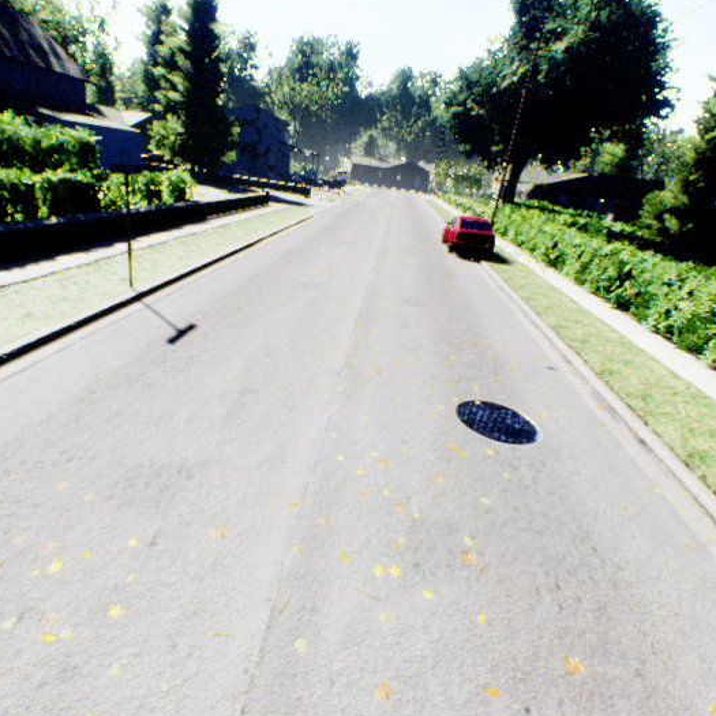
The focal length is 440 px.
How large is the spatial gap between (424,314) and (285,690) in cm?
866

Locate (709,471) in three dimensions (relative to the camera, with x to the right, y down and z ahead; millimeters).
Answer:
(4386, 1400, 5782)

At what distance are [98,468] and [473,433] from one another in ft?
14.4

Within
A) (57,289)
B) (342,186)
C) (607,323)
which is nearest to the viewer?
(57,289)

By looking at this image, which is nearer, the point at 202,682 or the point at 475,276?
the point at 202,682

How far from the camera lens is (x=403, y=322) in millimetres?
9728

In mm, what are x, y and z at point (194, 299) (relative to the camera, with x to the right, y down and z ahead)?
(-3496, -1260, 9051)

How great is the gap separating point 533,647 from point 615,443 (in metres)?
3.86

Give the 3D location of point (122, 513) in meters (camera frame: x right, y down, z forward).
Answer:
(-2.03, 1.33, 3.70)

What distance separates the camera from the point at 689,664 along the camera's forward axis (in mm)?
3414

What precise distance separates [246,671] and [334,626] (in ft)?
2.15

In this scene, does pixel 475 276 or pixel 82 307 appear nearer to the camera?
pixel 82 307

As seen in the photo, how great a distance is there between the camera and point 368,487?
14.9 feet

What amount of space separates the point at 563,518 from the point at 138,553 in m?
4.01

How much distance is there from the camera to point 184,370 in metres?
6.17

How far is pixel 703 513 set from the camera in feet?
16.9

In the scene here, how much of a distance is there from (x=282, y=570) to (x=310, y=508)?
725 millimetres

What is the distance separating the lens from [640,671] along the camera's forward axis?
329cm

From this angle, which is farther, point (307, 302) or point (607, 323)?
point (607, 323)

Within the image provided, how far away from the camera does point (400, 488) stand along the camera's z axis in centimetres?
461

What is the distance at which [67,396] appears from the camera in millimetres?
5131

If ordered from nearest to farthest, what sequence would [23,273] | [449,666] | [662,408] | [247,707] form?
1. [247,707]
2. [449,666]
3. [662,408]
4. [23,273]

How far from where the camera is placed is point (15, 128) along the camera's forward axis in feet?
40.6
